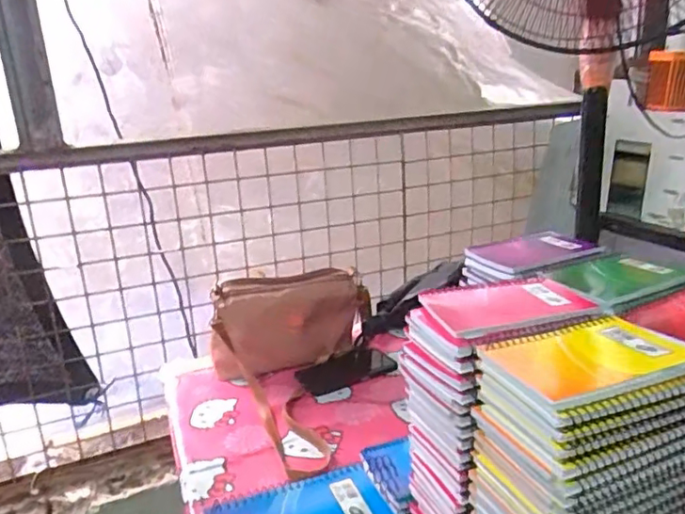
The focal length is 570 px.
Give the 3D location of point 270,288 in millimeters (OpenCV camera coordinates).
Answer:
(-119, 52, 937)

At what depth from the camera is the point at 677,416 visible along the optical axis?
37.9 centimetres

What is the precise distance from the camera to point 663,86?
108.7 centimetres

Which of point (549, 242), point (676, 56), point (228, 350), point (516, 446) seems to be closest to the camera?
point (516, 446)

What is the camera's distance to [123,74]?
1.01 meters

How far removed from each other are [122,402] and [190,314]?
19.4 cm

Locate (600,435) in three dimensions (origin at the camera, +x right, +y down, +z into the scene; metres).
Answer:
(0.161, 0.111, 0.357)

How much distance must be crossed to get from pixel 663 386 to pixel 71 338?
0.90 m

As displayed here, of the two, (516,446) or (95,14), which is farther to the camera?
(95,14)

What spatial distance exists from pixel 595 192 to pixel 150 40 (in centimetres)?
90.0

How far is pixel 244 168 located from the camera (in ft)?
3.28

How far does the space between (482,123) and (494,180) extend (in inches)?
4.90

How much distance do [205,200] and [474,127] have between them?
563 millimetres

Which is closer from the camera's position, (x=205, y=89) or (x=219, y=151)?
(x=219, y=151)

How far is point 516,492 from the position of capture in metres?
0.40

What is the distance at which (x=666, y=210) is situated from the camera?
1087 mm

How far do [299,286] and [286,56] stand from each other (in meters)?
0.47

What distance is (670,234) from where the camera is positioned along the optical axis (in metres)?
1.08

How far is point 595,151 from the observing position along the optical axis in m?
1.05

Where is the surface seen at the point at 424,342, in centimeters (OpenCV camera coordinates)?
(6.8, 7.1, 47.4)

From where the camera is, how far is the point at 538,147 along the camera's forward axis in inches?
48.98

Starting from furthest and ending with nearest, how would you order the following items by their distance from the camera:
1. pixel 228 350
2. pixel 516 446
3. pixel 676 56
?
pixel 676 56
pixel 228 350
pixel 516 446
